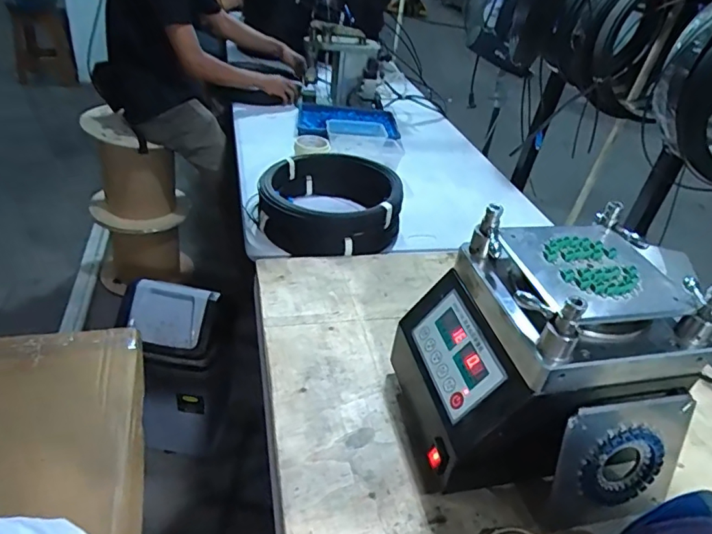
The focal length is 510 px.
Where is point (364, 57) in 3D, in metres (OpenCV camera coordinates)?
(0.030, -0.721, 1.754)

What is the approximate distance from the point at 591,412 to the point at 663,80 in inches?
24.17

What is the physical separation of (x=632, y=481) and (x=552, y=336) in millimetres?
253

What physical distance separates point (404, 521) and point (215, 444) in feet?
3.383

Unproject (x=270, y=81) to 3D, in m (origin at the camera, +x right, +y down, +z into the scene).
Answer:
(-0.299, -0.644, 1.774)

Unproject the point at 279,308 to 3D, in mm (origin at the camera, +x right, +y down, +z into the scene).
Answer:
(-132, 71, 878)

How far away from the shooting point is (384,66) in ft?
5.840

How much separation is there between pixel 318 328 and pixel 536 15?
2.737 feet

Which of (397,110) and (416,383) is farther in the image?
(397,110)

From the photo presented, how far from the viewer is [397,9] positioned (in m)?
2.513

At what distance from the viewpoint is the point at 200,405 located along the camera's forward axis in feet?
4.413

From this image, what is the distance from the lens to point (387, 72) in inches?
70.87

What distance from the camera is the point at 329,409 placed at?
0.720 meters

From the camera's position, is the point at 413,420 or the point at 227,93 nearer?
the point at 413,420

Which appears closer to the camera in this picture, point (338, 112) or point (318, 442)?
point (318, 442)

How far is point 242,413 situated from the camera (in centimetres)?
142.4

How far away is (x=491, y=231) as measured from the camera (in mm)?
615

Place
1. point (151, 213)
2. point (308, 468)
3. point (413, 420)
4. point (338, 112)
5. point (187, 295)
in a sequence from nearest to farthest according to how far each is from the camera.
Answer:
point (308, 468)
point (413, 420)
point (187, 295)
point (338, 112)
point (151, 213)

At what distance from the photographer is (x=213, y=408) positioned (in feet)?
4.495

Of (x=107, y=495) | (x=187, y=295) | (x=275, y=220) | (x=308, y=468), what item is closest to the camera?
(x=308, y=468)

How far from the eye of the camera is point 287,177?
1.205 metres

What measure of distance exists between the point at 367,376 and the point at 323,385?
2.80 inches

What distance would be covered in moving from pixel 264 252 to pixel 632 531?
30.57 inches
